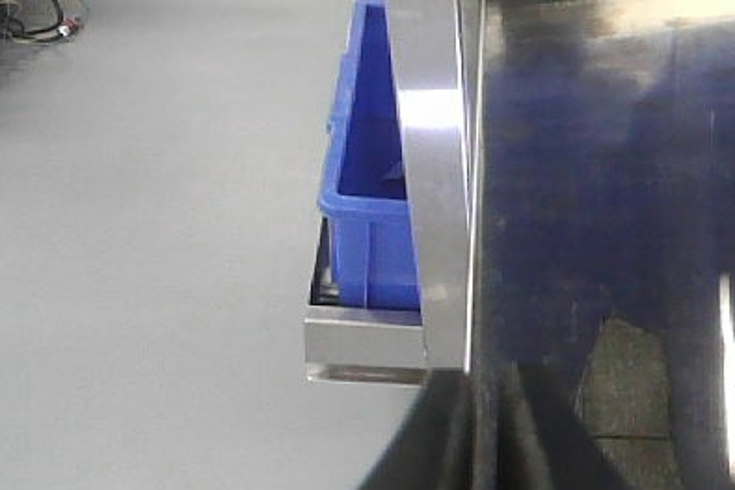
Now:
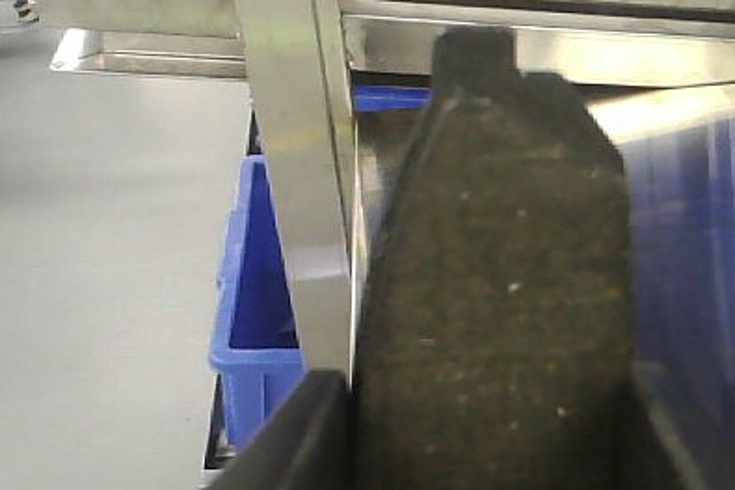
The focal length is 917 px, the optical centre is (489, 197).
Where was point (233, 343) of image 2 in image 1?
[341, 189]
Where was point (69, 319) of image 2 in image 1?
[182, 145]
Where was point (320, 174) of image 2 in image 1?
[442, 27]
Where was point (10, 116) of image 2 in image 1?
out of view
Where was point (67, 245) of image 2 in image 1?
[181, 71]
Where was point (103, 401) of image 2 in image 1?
[212, 226]
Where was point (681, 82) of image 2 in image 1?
out of view
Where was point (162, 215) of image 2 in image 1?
[272, 48]
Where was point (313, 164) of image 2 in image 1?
[435, 17]
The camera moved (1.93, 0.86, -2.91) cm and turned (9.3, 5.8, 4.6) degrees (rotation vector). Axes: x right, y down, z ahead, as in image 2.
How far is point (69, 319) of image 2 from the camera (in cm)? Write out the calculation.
In image 1: (182, 145)
Lens distortion: small
Corrected for the turn = (182, 145) rotated by (-9.3, -5.8, -4.6) degrees = (75, 325)
Parallax in x = 75 - 69 = 6 px, too small to triangulate
Depth by eye ~ 156.1 cm
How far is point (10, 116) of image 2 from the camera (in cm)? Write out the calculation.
In image 1: out of view, so can't triangulate
Depth by eye ~ 211.7 cm
